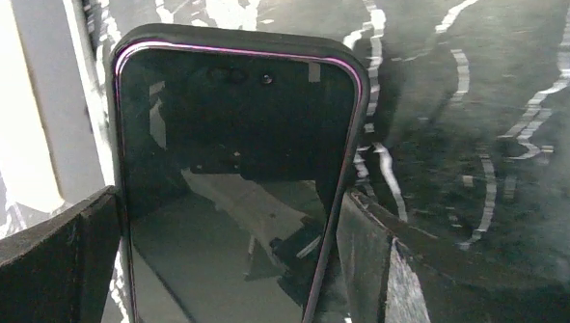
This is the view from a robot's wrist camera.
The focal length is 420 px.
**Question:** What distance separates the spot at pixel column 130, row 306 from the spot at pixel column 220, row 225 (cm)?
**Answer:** about 5.7 centimeters

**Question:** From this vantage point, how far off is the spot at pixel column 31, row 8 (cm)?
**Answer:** about 23.9 centimeters

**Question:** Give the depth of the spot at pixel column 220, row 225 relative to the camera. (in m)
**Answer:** about 0.138 meters

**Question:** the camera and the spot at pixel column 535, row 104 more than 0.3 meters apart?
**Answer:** no

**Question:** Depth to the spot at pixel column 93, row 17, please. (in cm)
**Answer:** about 21.9 centimeters

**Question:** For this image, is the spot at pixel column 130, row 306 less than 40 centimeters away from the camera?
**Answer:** yes

